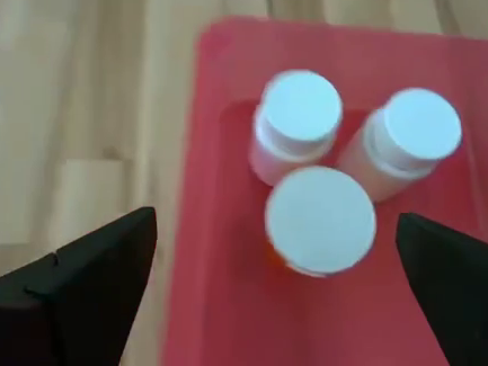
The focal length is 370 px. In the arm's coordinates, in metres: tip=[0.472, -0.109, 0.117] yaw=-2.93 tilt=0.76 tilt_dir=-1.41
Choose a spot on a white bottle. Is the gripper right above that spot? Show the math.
White bottle: pixel (408, 136)
Going straight down, the gripper lands at: (259, 276)
Gap right in the image ~ 0.065 m
Gap up in the image ~ 0.054 m
Image right, in the arm's axes = (cos(yaw), sin(yaw)) = (cos(-2.93), sin(-2.93)) = (-0.978, -0.210)
Image up, in the arm's axes = (-sin(yaw), cos(yaw)) = (0.210, -0.978)
Move = gap right * image right + gap up * image up = 0.065 * (-0.978, -0.210) + 0.054 * (0.210, -0.978) = (-0.052, -0.066) m
New position = tip + move = (0.472, -0.109) + (-0.052, -0.066) = (0.420, -0.175) m
Length of the move = sqrt((-0.052)**2 + (-0.066)**2) = 0.084 m
Lined up (within 0.02 m)? 0.084 >= 0.02, so no
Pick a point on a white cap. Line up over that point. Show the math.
White cap: pixel (320, 221)
Going straight down, the gripper lands at: (259, 276)
Gap right in the image ~ 0.021 m
Gap up in the image ~ 0.014 m
Image right, in the arm's axes = (cos(yaw), sin(yaw)) = (cos(-2.93), sin(-2.93)) = (-0.978, -0.210)
Image up, in the arm's axes = (-sin(yaw), cos(yaw)) = (0.210, -0.978)
Move = gap right * image right + gap up * image up = 0.021 * (-0.978, -0.210) + 0.014 * (0.210, -0.978) = (-0.018, -0.018) m
New position = tip + move = (0.472, -0.109) + (-0.018, -0.018) = (0.454, -0.127) m
Length of the move = sqrt((-0.018)**2 + (-0.018)**2) = 0.025 m
Lined up before moving (within 0.02 m)? 0.025 >= 0.02, so no
